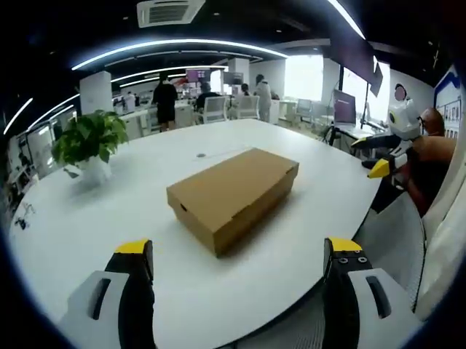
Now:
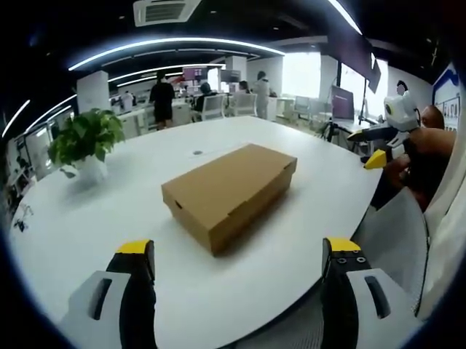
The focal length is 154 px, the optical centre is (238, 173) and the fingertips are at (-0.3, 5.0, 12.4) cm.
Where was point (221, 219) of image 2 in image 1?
[225, 222]
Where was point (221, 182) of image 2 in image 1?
[225, 186]
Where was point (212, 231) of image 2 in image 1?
[216, 234]
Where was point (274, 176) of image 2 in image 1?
[276, 180]
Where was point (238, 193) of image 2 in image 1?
[241, 196]
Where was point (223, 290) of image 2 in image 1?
[225, 290]
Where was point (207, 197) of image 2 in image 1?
[211, 201]
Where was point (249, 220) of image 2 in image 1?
[250, 225]
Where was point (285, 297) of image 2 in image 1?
[285, 298]
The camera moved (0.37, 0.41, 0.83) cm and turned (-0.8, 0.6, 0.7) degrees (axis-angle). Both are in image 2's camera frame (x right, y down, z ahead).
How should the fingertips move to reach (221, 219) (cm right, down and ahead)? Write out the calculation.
In image 1: (225, 222)
Lens distortion: small
With the camera's turn undone = (225, 222) rotated by (0.8, -0.6, -0.7) degrees = (224, 220)
Disparity in x = 224 - 221 = 3 px, too small to triangulate
Depth by eye ≈ 21.5 cm
Right of the camera ≈ -2.6 cm
Down from the camera ≈ 6.8 cm
From the fingertips = (right, down, depth) - fingertips = (-2.6, 6.8, 21.5) - (-0.3, 5.0, 12.4) = (-2.3, 1.8, 9.1) cm
Is that point where the fingertips would close? no
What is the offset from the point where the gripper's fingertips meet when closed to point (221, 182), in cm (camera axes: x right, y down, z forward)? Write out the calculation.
In image 1: (225, 186)
Lens distortion: small
With the camera's turn undone = (225, 186) rotated by (0.8, -0.6, -0.7) degrees = (224, 184)
Disparity in x = 224 - 221 = 3 px, too small to triangulate
Depth by eye ≈ 29.4 cm
Right of the camera ≈ -3.3 cm
Down from the camera ≈ 1.9 cm
From the fingertips = (right, down, depth) - fingertips = (-3.3, 1.9, 29.4) - (-0.3, 5.0, 12.4) = (-3.0, -3.1, 17.0) cm
Is that point where the fingertips would close? no
